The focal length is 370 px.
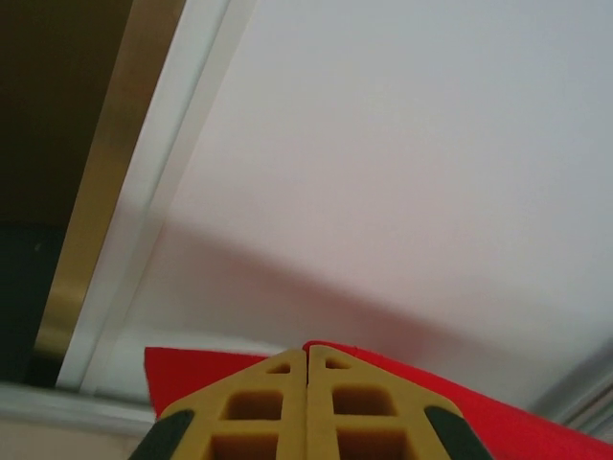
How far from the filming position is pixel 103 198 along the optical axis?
478 millimetres

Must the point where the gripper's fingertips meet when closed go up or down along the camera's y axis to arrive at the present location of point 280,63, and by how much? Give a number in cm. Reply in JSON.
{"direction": "up", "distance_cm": 22.4}

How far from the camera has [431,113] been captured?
479mm

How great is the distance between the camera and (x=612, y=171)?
0.561 metres

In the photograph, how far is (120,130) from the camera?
0.438 m

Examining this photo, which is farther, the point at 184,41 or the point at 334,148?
the point at 334,148

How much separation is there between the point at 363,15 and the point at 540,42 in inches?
8.92

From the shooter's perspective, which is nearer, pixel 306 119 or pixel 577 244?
pixel 306 119

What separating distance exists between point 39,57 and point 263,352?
1290 millimetres

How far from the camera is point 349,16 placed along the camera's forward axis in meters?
0.413

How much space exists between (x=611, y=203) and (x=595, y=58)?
24.8 cm

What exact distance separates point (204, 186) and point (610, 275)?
733 mm

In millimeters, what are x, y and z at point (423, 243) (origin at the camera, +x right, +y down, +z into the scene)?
(189, 25, 581)

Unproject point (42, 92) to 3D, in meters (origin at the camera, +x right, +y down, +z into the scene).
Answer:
(-0.921, -0.478, 1.307)

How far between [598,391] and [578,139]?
1.881 ft

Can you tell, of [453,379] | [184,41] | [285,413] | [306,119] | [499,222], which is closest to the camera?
[285,413]

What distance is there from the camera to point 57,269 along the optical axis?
0.516m

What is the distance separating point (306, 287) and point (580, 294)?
525 millimetres

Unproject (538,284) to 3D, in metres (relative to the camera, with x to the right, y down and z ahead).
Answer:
(0.421, 0.101, 0.660)

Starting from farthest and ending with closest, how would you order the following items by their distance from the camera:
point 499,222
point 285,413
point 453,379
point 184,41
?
1. point 453,379
2. point 499,222
3. point 184,41
4. point 285,413

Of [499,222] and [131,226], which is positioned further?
[499,222]

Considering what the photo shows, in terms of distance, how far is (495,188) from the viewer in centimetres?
54.8

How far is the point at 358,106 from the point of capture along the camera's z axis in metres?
0.464

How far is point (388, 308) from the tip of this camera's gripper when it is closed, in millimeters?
571

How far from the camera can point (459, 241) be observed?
588mm

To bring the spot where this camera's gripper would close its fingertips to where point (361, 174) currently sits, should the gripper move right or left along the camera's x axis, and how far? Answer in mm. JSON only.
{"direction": "right", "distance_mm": 80}

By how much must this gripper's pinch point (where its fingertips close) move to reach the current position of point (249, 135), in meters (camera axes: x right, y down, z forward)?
(-0.067, -0.149, 0.373)
